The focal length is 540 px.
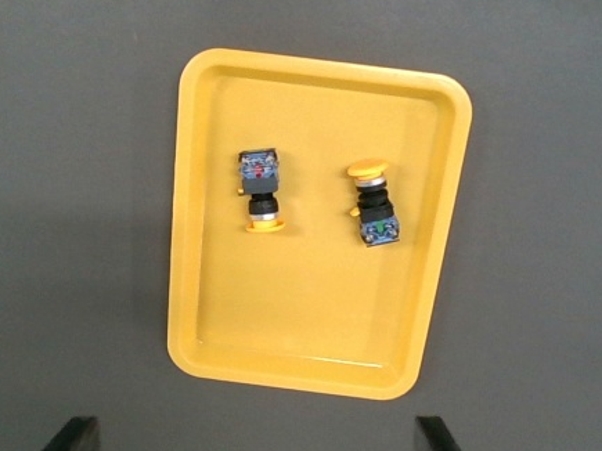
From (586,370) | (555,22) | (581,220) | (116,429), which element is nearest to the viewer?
(555,22)

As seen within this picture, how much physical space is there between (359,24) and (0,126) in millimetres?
365

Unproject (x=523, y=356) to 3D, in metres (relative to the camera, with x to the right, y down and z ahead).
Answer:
(0.238, 0.140, 0.573)

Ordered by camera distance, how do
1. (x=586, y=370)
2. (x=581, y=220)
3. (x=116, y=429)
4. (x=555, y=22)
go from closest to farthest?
1. (x=555, y=22)
2. (x=581, y=220)
3. (x=586, y=370)
4. (x=116, y=429)

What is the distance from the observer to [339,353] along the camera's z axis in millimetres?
579

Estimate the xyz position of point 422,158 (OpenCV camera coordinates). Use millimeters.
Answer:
(116, -64, 522)

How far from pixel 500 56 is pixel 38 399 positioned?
2.021 feet

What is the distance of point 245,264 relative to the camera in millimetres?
556

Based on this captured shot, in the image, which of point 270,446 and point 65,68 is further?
point 270,446

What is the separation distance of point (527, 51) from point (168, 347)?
17.88 inches

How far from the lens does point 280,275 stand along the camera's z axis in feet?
1.83

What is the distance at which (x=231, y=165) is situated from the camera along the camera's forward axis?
1.736 feet

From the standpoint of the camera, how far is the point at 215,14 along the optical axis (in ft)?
1.62

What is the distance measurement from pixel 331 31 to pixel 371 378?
35.2 centimetres

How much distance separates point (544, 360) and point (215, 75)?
0.45 meters

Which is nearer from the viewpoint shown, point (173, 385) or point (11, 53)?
point (11, 53)

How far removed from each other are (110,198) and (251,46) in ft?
0.68

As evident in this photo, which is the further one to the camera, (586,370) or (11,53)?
(586,370)

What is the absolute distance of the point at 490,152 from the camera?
1.706 feet

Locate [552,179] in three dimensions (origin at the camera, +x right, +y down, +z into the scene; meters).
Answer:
(0.242, -0.044, 0.524)

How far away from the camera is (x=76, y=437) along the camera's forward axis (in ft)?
0.43

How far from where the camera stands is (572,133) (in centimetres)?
51.3

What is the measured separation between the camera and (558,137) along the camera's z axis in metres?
0.51
